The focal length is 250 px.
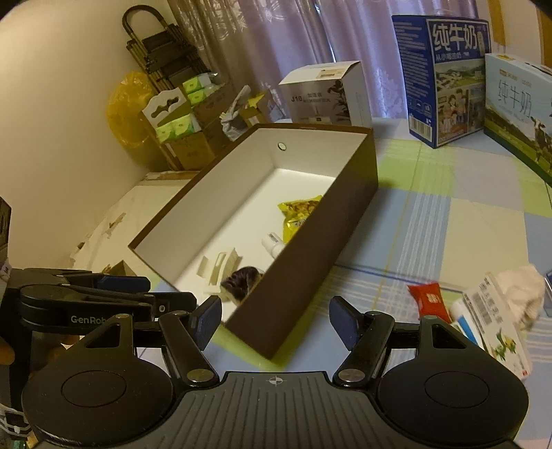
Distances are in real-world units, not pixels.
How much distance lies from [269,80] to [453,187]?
1.53 metres

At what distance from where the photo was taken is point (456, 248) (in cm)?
29.7

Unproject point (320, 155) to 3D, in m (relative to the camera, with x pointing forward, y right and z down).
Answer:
(0.449, 0.082, -0.152)

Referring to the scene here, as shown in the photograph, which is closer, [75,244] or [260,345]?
[260,345]

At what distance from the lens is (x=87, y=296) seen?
0.12m

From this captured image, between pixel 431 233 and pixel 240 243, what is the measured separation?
1.014 ft

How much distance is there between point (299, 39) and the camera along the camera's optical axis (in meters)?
1.18

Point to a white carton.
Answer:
(497, 325)

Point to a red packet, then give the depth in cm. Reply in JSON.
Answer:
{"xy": [430, 300], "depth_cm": 24.6}

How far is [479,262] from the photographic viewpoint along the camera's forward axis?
26.9 centimetres

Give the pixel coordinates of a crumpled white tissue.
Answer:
[522, 288]

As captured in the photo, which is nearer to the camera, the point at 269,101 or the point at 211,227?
the point at 211,227

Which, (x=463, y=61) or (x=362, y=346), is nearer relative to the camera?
(x=362, y=346)

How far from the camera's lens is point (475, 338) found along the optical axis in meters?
0.19

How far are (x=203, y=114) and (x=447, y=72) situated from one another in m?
1.05

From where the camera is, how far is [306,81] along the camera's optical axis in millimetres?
400

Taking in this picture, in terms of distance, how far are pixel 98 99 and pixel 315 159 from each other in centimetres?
153.4

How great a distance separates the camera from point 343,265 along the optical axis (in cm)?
34.9

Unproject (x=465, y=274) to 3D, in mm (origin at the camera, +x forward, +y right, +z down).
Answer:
(270, 249, 46)

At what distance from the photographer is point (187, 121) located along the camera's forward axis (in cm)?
104.5
